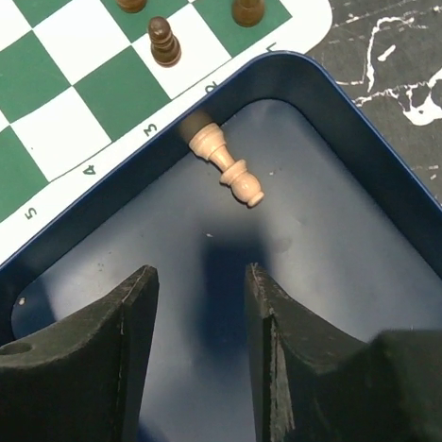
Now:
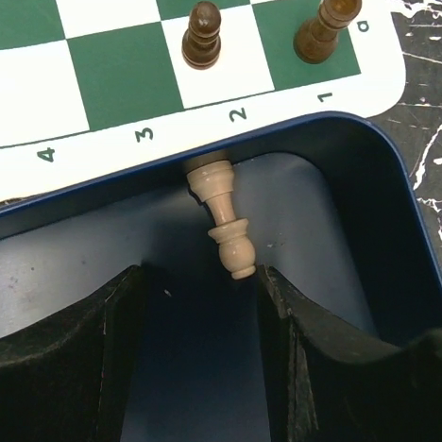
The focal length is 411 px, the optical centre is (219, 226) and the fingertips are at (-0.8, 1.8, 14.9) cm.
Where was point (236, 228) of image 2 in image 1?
[237, 168]
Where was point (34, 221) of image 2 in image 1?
[98, 217]
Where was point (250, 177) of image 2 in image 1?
[237, 128]
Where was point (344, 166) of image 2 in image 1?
[298, 92]
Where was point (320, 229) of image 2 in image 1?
[305, 146]
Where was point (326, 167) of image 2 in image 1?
[289, 98]
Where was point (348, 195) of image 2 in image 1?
[312, 111]
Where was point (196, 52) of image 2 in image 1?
[164, 55]
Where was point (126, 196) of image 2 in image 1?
[153, 177]
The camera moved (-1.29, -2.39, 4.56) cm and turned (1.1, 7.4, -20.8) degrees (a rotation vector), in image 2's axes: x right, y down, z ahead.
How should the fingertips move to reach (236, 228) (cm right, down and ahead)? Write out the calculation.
In image 1: (237, 168)
Lens distortion: small
Without the rotation = (237, 168) rotated by (-1.1, -7.4, 20.8) degrees = (203, 177)
Parallax in y = 177 - 228 = -51 px
Pixels from centre = 177 - 226 = -49 px
Depth = (focal length · move down - pixels from centre · move ahead) / parallax = (411 · (-2.39) - (-49) · 4.56) / (-51) = (-982.29 - (-223.44)) / (-51) = -758.85 / (-51) = 14.9 cm
Right of the camera = (x - centre x) · depth / focal length = (236 - 219) · 14.9 / 411 = 0.6 cm
Down from the camera = (y - centre y) · depth / focal length = (228 - 226) · 14.9 / 411 = 0.1 cm
From the fingertips = (right, down, depth) - fingertips = (0.6, 0.1, 14.9) - (-0.8, 1.8, 14.9) = (1.4, -1.7, 0.0) cm
If I closed now, would that point be between the fingertips? maybe
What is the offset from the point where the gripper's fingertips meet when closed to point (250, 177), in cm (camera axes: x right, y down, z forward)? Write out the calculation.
In image 1: (237, 128)
Lens distortion: small
Without the rotation = (237, 128) rotated by (-1.1, -7.4, 20.8) degrees = (217, 140)
Parallax in y = 140 - 177 = -37 px
Pixels from centre = 140 - 226 = -86 px
Depth = (focal length · move down - pixels from centre · move ahead) / parallax = (411 · (-2.39) - (-86) · 4.56) / (-37) = (-982.29 - (-392.16)) / (-37) = -590.13 / (-37) = 15.9 cm
Right of the camera = (x - centre x) · depth / focal length = (250 - 219) · 15.9 / 411 = 1.2 cm
Down from the camera = (y - centre y) · depth / focal length = (177 - 226) · 15.9 / 411 = -1.9 cm
From the fingertips = (right, down, depth) - fingertips = (1.2, -1.9, 15.9) - (-0.8, 1.8, 14.9) = (2.0, -3.7, 1.0) cm
If I closed now, would that point be between the fingertips? no
